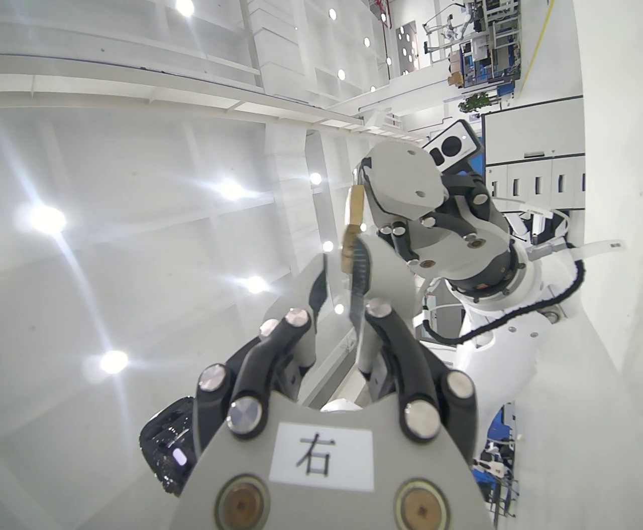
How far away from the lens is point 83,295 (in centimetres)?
194.1

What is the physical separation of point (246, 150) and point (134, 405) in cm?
329.1

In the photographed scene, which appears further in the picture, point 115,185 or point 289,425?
point 115,185

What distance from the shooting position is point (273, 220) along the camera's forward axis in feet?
12.299

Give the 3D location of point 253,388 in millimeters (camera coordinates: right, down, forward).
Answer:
(-21, 41, 70)

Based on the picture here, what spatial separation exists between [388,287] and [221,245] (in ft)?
10.528

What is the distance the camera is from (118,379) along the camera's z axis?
2.150 meters

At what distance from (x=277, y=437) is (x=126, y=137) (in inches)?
122.15

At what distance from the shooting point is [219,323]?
3.078 m

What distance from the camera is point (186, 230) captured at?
2.705 m

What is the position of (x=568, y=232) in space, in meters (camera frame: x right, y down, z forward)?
(2.070, -0.166, 1.907)

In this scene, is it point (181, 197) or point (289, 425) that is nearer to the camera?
point (289, 425)

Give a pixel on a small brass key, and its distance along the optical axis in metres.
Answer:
(347, 250), 0.133 metres

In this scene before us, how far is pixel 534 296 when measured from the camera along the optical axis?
24.8cm

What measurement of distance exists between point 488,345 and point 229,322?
3.349 m

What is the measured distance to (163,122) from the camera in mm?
2475

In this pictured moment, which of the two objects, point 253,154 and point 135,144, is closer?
point 135,144

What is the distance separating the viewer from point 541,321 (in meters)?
0.275
